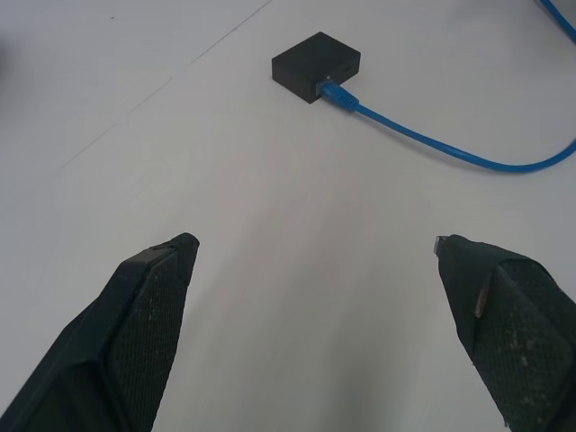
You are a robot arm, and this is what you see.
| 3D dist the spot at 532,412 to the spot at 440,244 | 5 cm. |
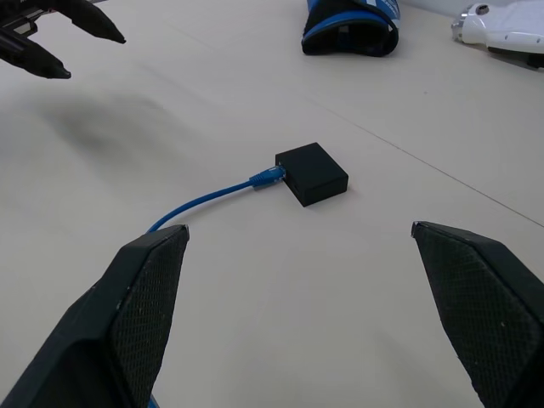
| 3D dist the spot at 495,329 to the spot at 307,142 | 29 cm. |
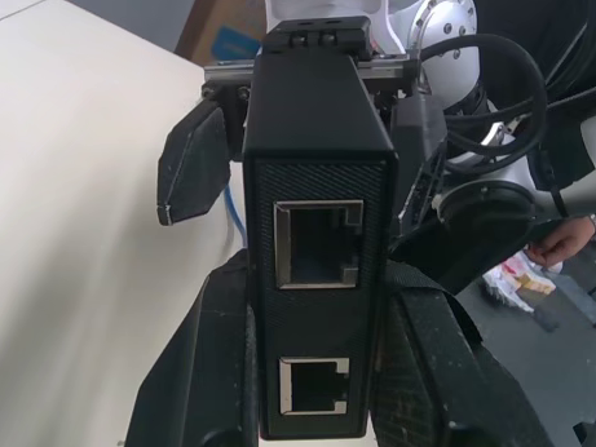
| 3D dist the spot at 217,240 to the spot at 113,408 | 16 cm. |
